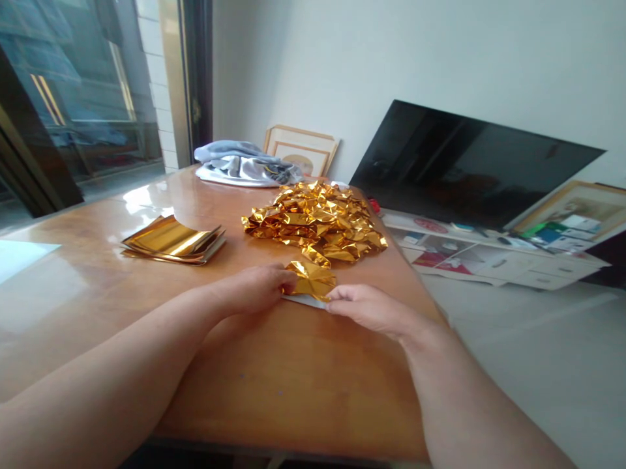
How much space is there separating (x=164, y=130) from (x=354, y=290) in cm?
154.1

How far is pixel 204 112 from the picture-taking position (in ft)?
3.707

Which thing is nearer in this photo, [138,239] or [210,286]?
[210,286]

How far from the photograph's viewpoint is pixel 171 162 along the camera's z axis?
1281 millimetres

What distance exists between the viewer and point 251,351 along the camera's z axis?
0.246 metres

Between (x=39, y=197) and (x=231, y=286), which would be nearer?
(x=231, y=286)

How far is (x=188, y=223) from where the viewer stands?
1.631 m

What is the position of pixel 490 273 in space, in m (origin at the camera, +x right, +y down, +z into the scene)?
(1.469, 0.434, 1.901)

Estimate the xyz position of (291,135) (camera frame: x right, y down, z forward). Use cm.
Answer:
(-15.2, -86.7, 139.6)

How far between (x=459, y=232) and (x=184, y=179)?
198.2 centimetres

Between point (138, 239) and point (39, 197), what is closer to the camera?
point (138, 239)

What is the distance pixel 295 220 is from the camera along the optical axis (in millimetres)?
467

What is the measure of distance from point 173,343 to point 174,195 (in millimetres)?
1705

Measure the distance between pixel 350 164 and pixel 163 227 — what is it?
129.1 cm

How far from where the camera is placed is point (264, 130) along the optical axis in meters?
1.407

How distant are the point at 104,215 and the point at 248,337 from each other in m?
0.505

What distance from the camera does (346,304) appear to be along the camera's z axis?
278 mm

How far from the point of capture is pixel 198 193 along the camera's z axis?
135.9 centimetres

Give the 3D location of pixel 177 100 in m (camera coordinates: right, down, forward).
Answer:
(-0.675, -0.884, 1.001)

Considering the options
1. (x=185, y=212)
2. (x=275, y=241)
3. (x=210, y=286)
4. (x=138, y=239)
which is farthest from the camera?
(x=185, y=212)

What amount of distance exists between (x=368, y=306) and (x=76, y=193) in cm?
91.3

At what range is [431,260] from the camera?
6.051ft

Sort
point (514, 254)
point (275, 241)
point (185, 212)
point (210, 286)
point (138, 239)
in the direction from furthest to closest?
point (514, 254) > point (185, 212) > point (275, 241) > point (138, 239) > point (210, 286)
